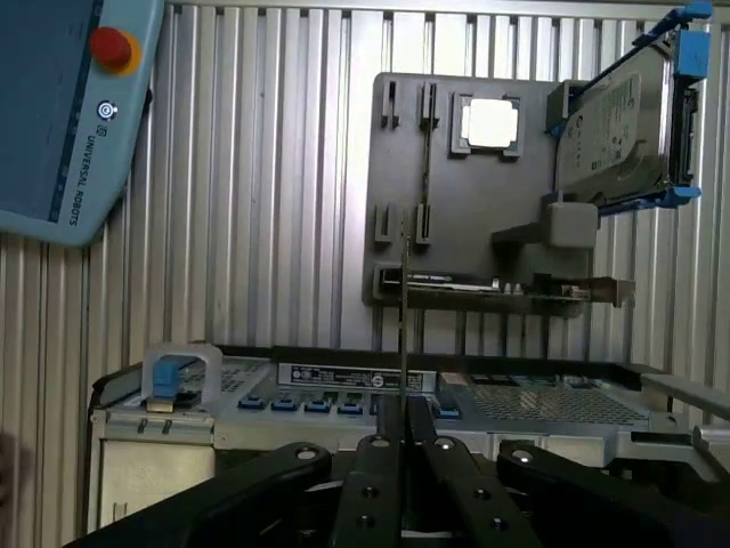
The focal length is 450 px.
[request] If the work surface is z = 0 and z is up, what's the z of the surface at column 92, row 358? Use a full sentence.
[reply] The surface at column 92, row 358 is 0 mm above the work surface.
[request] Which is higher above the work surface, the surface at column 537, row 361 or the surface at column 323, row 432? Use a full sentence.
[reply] Of the surface at column 537, row 361 and the surface at column 323, row 432, the surface at column 323, row 432 is higher.
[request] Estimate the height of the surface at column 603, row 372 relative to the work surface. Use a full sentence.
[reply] Relative to the work surface, the height of the surface at column 603, row 372 is 18 mm.
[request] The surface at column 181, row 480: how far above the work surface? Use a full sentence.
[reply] The surface at column 181, row 480 is 162 mm above the work surface.
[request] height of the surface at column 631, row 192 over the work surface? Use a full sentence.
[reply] Measured up from the work surface, the surface at column 631, row 192 is at 127 mm.
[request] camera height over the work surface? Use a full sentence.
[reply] The lens's height over the work surface is 420 mm.
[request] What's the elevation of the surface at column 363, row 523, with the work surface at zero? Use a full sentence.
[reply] Measured up from the work surface, the surface at column 363, row 523 is at 344 mm.
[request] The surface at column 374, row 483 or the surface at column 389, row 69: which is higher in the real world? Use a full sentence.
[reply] The one that's higher is the surface at column 374, row 483.
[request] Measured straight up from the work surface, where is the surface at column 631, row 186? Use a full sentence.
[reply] Measured up from the work surface, the surface at column 631, row 186 is at 127 mm.
